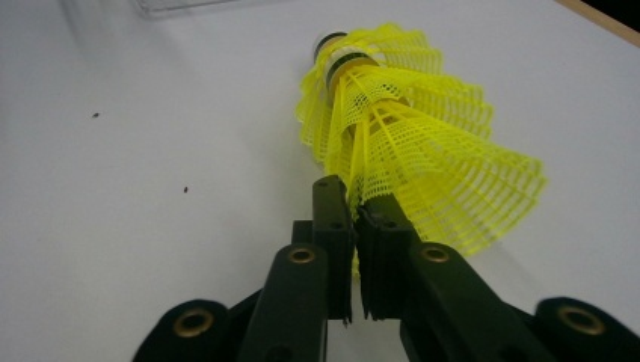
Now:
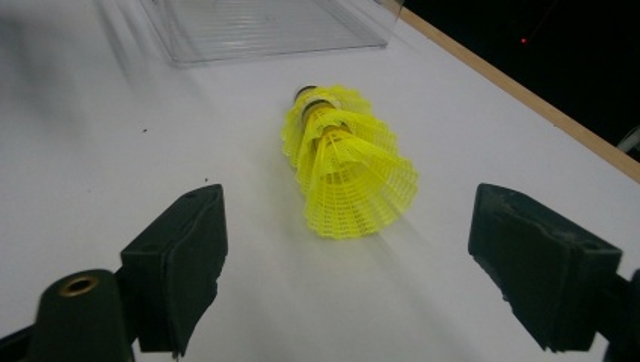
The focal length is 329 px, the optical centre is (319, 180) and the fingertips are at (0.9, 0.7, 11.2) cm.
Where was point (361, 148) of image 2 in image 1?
[432, 133]
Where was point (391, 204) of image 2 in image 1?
[479, 221]
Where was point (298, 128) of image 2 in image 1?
[321, 101]
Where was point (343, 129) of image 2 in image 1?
[398, 100]
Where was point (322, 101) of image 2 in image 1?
[357, 55]
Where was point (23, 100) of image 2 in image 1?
out of view
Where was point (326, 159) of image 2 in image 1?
[373, 152]
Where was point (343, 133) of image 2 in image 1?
[397, 107]
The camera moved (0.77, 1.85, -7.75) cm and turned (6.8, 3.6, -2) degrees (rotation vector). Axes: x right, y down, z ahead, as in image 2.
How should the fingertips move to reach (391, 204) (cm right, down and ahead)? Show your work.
Same point in image 1: (479, 221)
Lens distortion: small
With the camera's turn undone = (479, 221) rotated by (-6.8, -3.6, 2) degrees = (455, 265)
Shift in x = 455 − 391 = 64 px
Pixels from centre = 455 − 319 = 136 px
Depth = (focal length × move right − pixels from centre × move ahead) ÷ shift = (329 × 0.77 − 136 × (-7.75)) ÷ 64 = (253.33 − (-1054)) ÷ 64 = 1307.33 ÷ 64 = 20.4 cm
Right of the camera = (x − centre x) × depth ÷ focal length = (391 − 319) × 20.4 ÷ 329 = 4.5 cm
Down from the camera = (y − centre y) × depth ÷ focal length = (204 − 180) × 20.4 ÷ 329 = 1.5 cm
Offset = (right, down, depth) − fingertips = (4.5, 1.5, 20.4) − (0.9, 0.7, 11.2) = (3.6, 0.8, 9.2) cm
Between the fingers? no
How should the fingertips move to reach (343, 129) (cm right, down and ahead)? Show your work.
Same point in image 1: (398, 100)
Lens distortion: small
With the camera's turn undone = (398, 100) rotated by (-6.8, -3.6, 2) degrees = (377, 143)
Shift in x = 377 − 343 = 34 px
Pixels from centre = 377 − 319 = 58 px
Depth = (focal length × move right − pixels from centre × move ahead) ÷ shift = (329 × 0.77 − 58 × (-7.75)) ÷ 34 = (253.33 − (-449.5)) ÷ 34 = 702.83 ÷ 34 = 20.7 cm
Right of the camera = (x − centre x) × depth ÷ focal length = (343 − 319) × 20.7 ÷ 329 = 1.5 cm
Down from the camera = (y − centre y) × depth ÷ focal length = (129 − 180) × 20.7 ÷ 329 = -3.2 cm
Offset = (right, down, depth) − fingertips = (1.5, -3.2, 20.7) − (0.9, 0.7, 11.2) = (0.6, -3.9, 9.5) cm
Between the fingers? no
